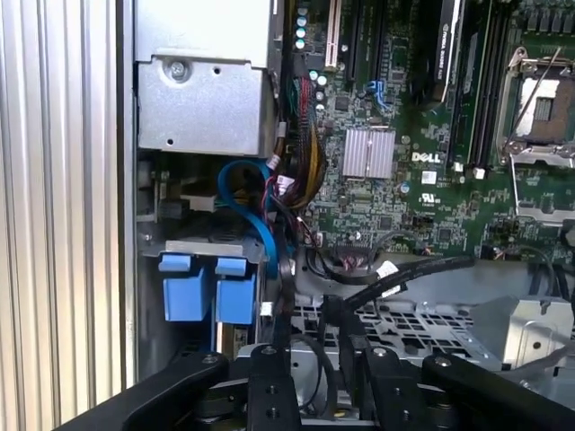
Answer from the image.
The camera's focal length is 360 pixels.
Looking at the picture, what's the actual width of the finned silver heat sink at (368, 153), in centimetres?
Approximately 4.2 centimetres.
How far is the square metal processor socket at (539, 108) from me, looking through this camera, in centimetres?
Approximately 31.3 centimetres.
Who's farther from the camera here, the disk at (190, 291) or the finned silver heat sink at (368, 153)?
The finned silver heat sink.
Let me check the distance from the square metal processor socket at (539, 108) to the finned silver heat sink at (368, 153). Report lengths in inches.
Approximately 6.2 inches.
